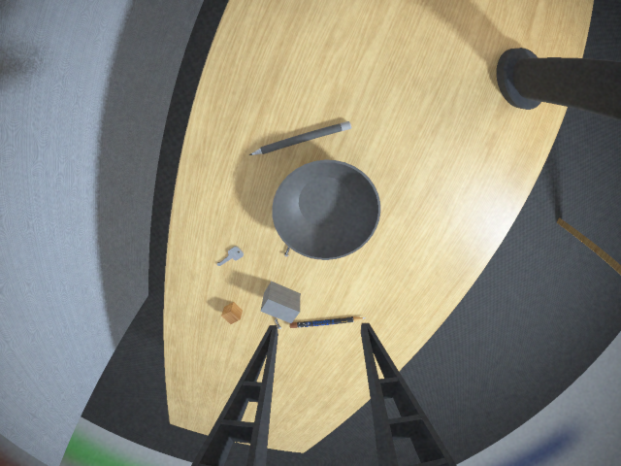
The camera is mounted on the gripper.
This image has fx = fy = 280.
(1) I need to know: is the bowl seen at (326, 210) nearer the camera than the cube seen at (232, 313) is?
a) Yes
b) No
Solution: a) Yes
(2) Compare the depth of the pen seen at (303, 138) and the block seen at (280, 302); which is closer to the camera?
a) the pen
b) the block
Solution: a) the pen
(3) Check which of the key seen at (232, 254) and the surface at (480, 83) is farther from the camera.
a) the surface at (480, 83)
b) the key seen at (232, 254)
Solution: b) the key seen at (232, 254)
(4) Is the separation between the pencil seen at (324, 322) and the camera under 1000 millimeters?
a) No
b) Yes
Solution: b) Yes
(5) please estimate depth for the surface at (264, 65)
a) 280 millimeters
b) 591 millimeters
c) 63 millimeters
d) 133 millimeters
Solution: a) 280 millimeters
